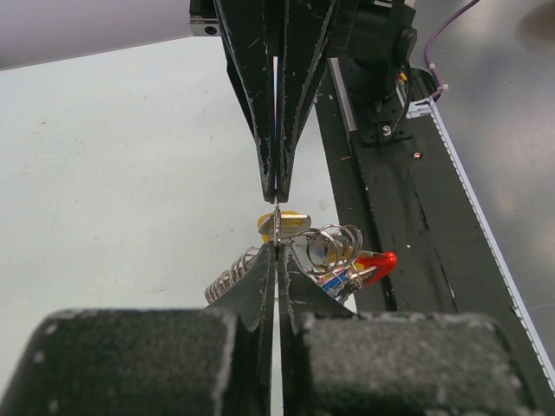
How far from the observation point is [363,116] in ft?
1.614

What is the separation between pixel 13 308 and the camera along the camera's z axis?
0.423m

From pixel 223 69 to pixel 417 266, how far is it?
0.460 meters

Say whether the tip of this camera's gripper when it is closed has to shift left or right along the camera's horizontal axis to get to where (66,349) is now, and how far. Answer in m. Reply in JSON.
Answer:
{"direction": "left", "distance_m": 0.019}

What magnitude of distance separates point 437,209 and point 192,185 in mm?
327

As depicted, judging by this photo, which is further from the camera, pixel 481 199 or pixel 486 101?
pixel 486 101

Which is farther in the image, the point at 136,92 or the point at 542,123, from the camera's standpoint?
the point at 136,92

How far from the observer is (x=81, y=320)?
0.034 meters

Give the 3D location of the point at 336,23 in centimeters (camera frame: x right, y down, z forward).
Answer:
(2.7, -9.1, 16.3)

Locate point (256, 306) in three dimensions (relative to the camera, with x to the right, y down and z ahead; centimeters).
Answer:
(-0.6, 2.3, 8.2)

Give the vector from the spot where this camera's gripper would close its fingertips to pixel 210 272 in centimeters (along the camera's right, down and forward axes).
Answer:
(-8.4, 5.8, 26.4)

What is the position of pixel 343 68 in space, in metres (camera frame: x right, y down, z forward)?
(0.102, -0.229, 0.544)

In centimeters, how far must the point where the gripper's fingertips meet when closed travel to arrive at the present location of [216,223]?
30.8

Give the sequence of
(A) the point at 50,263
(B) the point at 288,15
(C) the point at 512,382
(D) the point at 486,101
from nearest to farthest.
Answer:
(C) the point at 512,382 < (B) the point at 288,15 < (A) the point at 50,263 < (D) the point at 486,101

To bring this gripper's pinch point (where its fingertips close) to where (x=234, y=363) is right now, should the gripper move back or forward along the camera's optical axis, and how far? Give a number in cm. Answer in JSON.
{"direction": "back", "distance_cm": 10.9}

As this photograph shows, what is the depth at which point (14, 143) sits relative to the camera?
0.572 m

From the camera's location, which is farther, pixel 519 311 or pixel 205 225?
pixel 205 225

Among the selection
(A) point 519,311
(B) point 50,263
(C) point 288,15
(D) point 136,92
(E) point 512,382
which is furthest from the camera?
(D) point 136,92

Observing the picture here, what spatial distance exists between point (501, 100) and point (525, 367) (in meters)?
0.365

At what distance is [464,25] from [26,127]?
2.563ft

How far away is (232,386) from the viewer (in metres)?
0.040

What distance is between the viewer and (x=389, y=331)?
0.110 feet

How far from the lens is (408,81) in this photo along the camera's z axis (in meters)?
0.416

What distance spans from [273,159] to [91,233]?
0.408 meters

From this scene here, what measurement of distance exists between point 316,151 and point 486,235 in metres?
0.240

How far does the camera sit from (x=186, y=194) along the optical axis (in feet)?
1.557

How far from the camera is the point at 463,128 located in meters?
0.471
